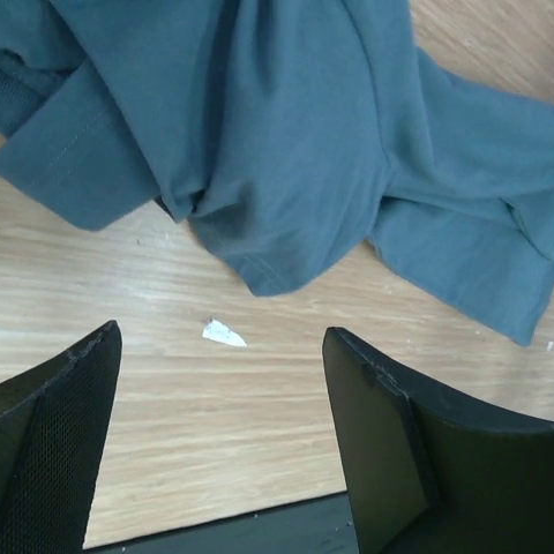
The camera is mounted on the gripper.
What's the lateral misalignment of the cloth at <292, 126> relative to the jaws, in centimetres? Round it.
3 to the right
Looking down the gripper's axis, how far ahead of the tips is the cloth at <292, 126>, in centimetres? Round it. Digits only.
8
